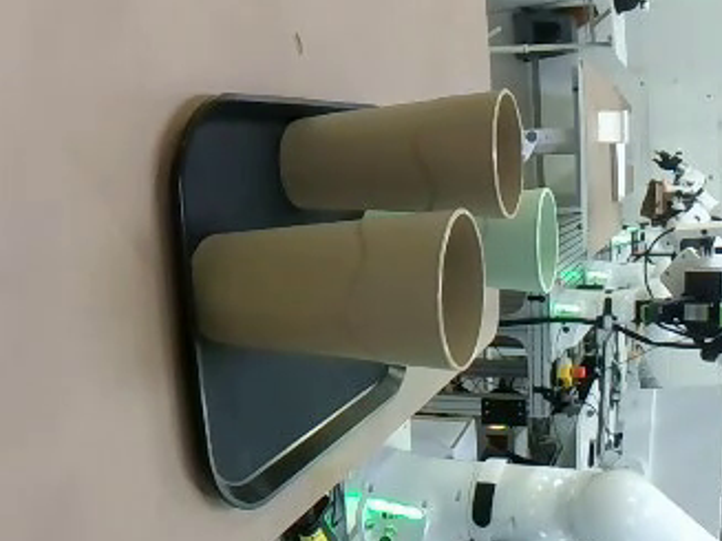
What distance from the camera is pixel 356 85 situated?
2.278 ft

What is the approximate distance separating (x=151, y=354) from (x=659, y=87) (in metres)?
4.728

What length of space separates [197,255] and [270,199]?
0.334ft

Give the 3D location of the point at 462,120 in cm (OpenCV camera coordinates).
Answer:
(6.2, -9.3, 48.4)

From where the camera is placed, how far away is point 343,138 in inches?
20.48

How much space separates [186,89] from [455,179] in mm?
171

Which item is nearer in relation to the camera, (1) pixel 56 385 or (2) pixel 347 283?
(1) pixel 56 385

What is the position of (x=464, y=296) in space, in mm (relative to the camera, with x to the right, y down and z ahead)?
(59, 15, 451)

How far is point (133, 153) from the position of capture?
409mm

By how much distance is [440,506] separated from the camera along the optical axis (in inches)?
36.74

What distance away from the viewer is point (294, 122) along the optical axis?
0.553 m

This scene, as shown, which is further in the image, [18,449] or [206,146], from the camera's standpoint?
[206,146]

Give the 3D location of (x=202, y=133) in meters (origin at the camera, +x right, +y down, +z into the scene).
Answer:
(-0.094, -0.081, 0.462)

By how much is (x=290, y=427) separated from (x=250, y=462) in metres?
0.062

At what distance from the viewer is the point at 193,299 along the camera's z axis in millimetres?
448

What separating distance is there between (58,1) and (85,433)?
20.8 cm

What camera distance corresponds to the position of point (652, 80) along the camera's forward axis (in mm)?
4586

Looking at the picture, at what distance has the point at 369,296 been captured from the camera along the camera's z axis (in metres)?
0.393

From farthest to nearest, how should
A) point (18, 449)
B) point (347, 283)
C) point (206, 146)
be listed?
point (206, 146)
point (347, 283)
point (18, 449)

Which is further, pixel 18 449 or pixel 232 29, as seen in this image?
pixel 232 29

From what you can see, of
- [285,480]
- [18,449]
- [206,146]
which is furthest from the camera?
[285,480]

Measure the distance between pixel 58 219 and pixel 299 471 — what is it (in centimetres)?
27.4

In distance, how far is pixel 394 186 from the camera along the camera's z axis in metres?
0.509
